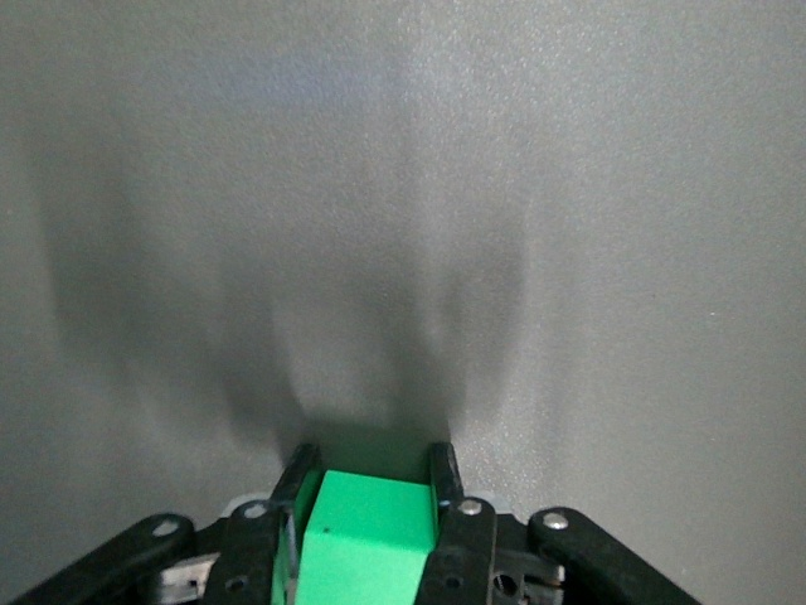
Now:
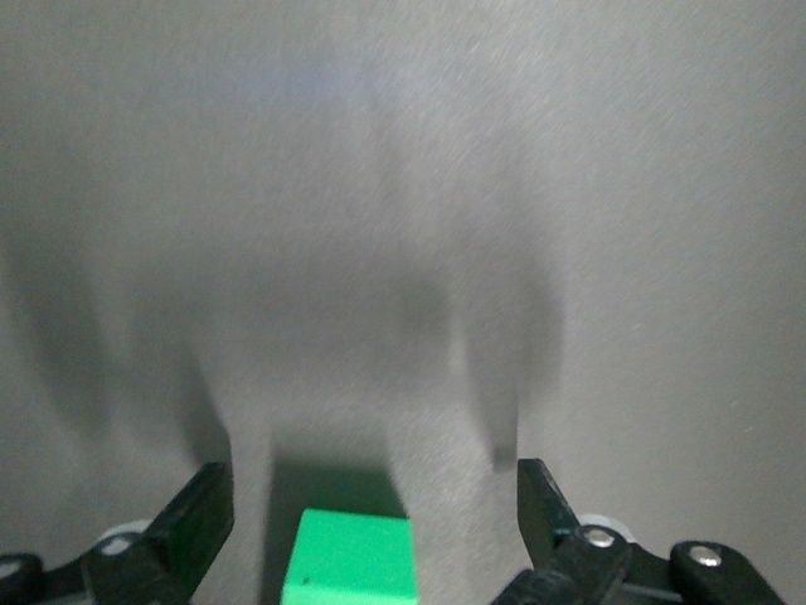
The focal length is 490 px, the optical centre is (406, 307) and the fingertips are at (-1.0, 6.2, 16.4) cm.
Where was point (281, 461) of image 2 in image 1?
[352, 440]
